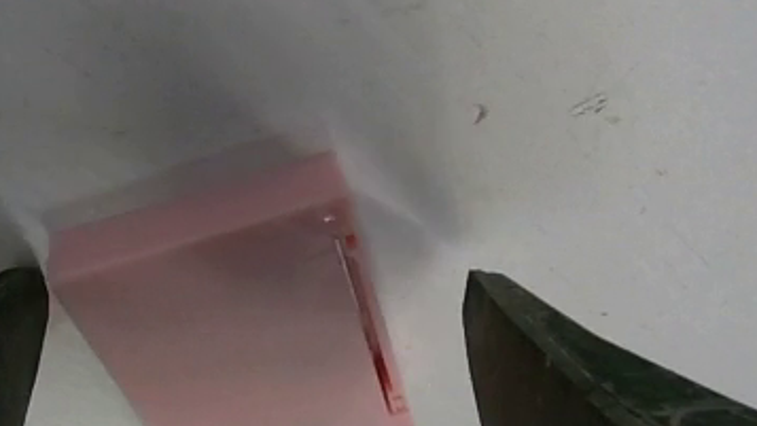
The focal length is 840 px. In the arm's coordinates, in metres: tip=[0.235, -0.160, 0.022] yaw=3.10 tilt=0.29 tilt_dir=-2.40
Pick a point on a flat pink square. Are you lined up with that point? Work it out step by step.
Flat pink square: at (234, 331)
Going straight down, the gripper lands at: (248, 278)
Offset right in the image: about -0.003 m
Offset up in the image: about -0.015 m
Image right, in the arm's axes = (cos(yaw), sin(yaw)) = (cos(3.10), sin(3.10)) = (-0.999, 0.042)
Image up, in the arm's axes = (-sin(yaw), cos(yaw)) = (-0.042, -0.999)
Move = offset right * image right + offset up * image up = -0.003 * (-0.999, 0.042) + (-0.015) * (-0.042, -0.999) = (0.004, 0.015) m
Target = tip + move = (0.235, -0.160) + (0.004, 0.015) = (0.239, -0.145) m
Distance to move = sqrt(0.004^2 + 0.015^2) = 0.016 m
Lined up (within 0.02 m)? 0.016 < 0.02, so yes
